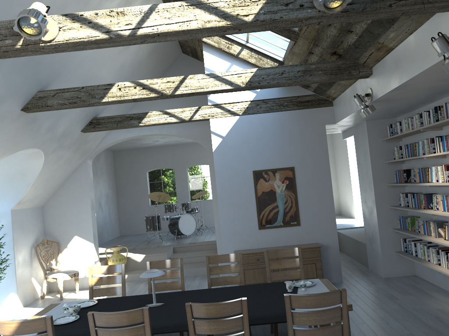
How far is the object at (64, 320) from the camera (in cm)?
365.3
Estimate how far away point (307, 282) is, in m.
4.09
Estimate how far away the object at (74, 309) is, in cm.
385.5
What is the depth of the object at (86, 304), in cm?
412.6
